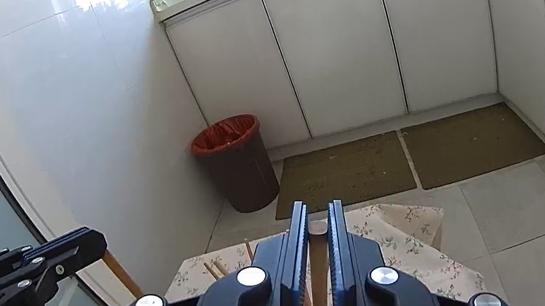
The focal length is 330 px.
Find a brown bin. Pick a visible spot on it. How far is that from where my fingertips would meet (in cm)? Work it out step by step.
Where the fingertips would meet: pixel (320, 222), depth ~ 12.9 cm
Brown bin: pixel (230, 148), depth ~ 104.4 cm
Forward = object depth - fingertip depth = 104.4 - 12.9 = 91.5 cm
Right of the fingertips ~ -28.5 cm
Down from the fingertips ~ 2.0 cm
Straight-line distance = sqrt(forward**2 + right**2 + down**2) = sqrt(91.5**2 + (-28.5)**2 + 2.0**2) = 95.9 cm
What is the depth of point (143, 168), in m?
0.87
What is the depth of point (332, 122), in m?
1.33
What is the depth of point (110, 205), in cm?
69.7
